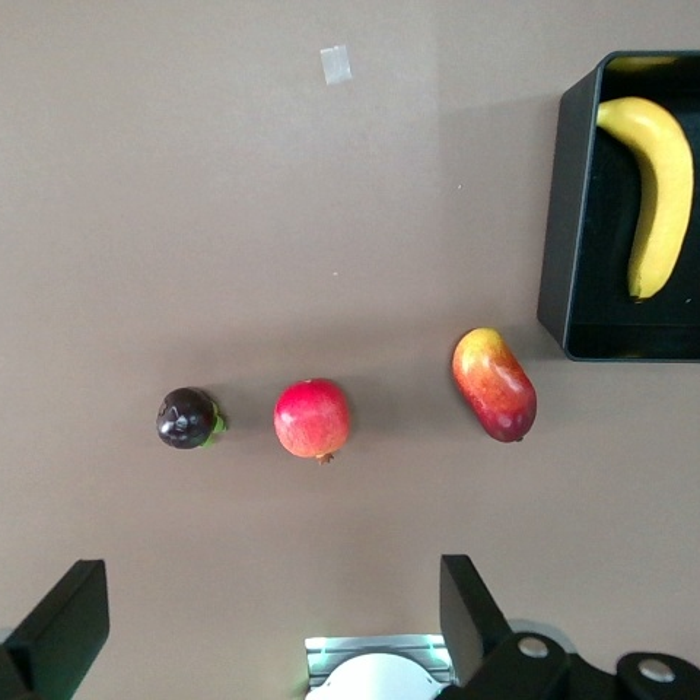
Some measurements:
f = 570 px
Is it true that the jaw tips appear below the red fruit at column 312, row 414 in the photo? yes
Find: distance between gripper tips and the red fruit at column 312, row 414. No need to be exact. ~380mm
